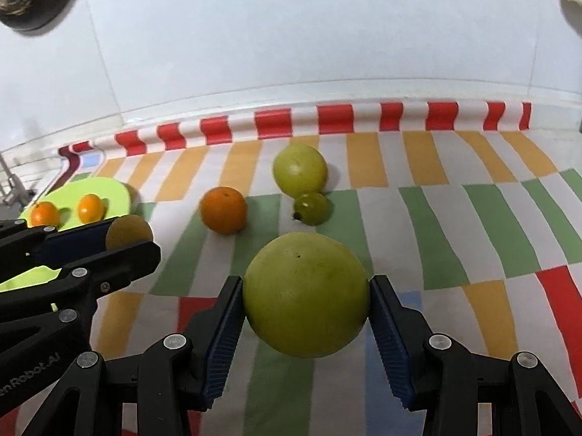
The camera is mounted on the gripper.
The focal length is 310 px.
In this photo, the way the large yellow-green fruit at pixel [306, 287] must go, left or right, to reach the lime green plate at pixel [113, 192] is left.
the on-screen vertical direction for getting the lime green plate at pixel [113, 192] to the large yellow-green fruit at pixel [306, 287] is down
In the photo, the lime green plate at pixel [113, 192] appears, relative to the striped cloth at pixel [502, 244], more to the left.
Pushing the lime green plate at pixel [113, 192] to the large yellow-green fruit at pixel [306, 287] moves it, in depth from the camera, closer
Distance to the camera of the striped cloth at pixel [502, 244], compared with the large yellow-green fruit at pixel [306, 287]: farther.
